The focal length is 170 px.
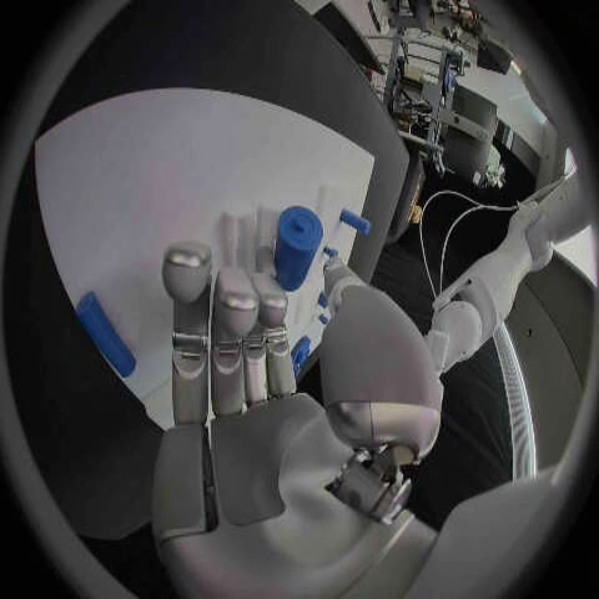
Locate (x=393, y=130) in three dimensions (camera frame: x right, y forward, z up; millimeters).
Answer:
(210, 249, 285)

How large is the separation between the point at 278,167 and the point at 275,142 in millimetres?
17

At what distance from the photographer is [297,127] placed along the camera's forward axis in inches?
4.43

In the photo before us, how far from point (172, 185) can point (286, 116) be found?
93 mm

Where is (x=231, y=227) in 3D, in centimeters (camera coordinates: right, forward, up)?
(-4.7, 11.5, 4.2)

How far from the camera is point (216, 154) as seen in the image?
8.2 cm

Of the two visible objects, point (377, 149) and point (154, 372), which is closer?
point (154, 372)

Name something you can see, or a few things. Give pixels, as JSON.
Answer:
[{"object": "short blue cylinder", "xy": [297, 247]}, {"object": "slim blue bar", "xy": [104, 332]}]

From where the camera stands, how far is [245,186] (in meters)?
0.108

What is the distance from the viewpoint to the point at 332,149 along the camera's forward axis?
0.152 metres

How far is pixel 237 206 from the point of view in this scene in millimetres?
111

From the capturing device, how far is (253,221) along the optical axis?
0.417 feet

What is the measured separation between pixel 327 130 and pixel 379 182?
0.235m

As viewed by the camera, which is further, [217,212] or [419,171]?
[419,171]

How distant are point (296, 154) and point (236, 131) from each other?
59 mm

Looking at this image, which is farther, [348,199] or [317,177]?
[348,199]

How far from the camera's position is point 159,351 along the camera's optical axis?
0.106 m

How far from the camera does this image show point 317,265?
23.2 centimetres
